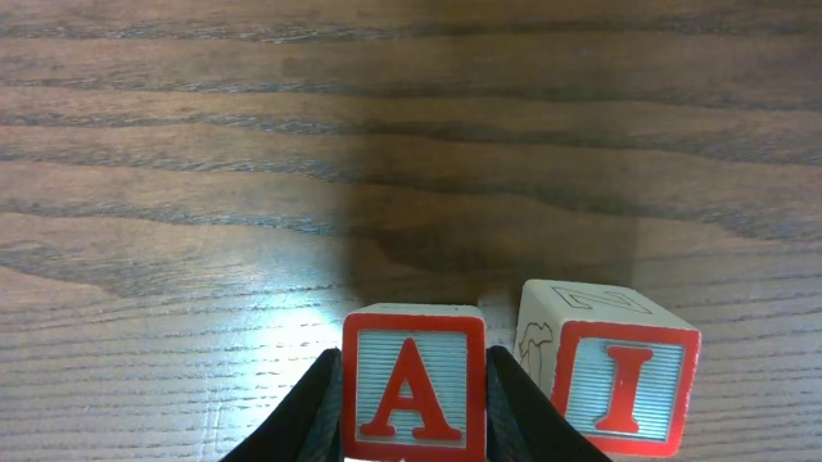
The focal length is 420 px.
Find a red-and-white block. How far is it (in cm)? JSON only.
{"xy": [606, 347], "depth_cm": 8.5}
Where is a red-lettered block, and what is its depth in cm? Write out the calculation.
Location: (412, 344)
Edge pixels: (344, 383), (484, 383)
Apparent size = 484 - 344 = 140 px
Real size ~ 2.8 cm
Distance from the camera = focal length * real size / apparent size = 420 * 2.8 / 140 = 8.4 cm
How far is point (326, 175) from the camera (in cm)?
11.2
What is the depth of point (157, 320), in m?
0.12
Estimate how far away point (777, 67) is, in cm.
10.6
